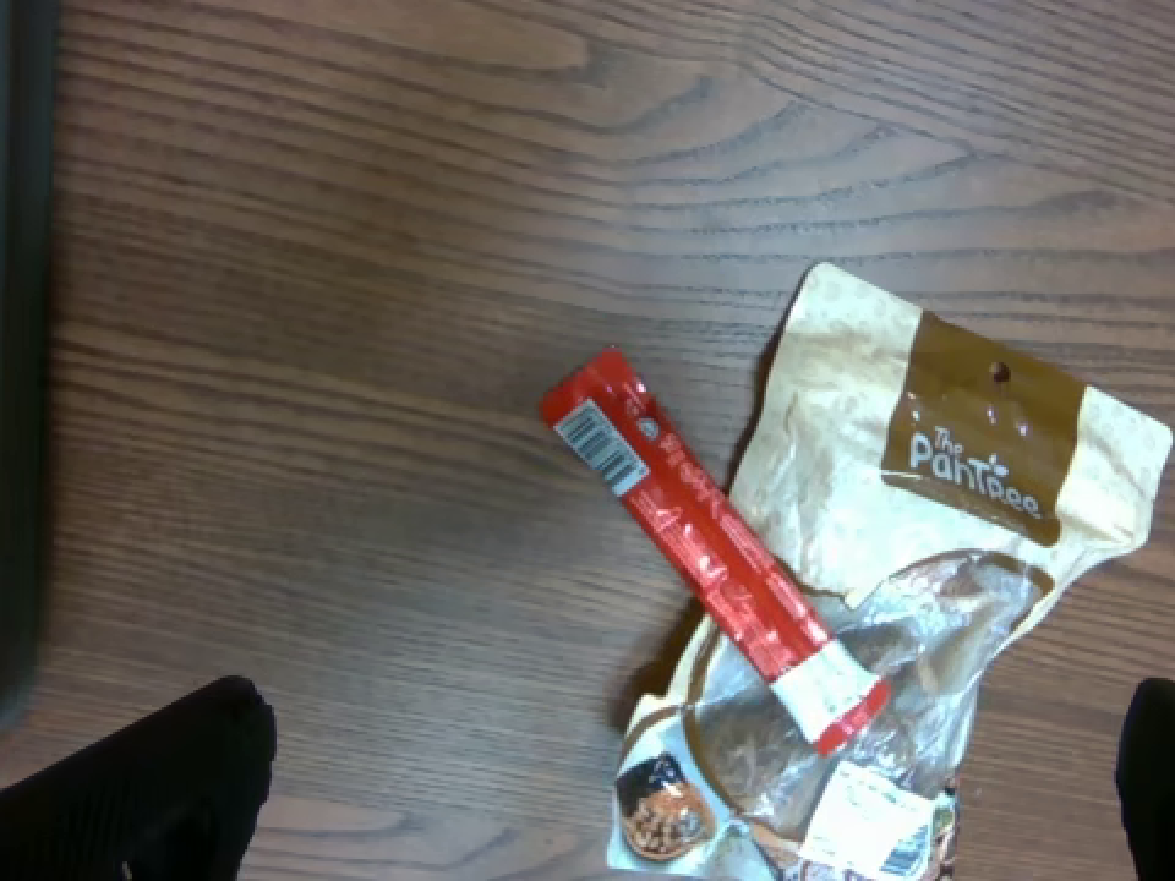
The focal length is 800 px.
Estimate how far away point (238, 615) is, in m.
0.272
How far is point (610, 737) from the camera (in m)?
0.300
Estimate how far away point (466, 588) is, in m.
0.279
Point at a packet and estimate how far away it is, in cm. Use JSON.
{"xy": [951, 473], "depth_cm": 26.2}
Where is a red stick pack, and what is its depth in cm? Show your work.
Location: (600, 412)
Edge pixels: (574, 376), (857, 729)
Span in pixels = √((857 − 574)² + (729 − 376)²) = 452 px
Actual span ≈ 15.5 cm
Depth = focal length × actual span ÷ span in pixels = 800 × 15.5 ÷ 452 = 27.4 cm
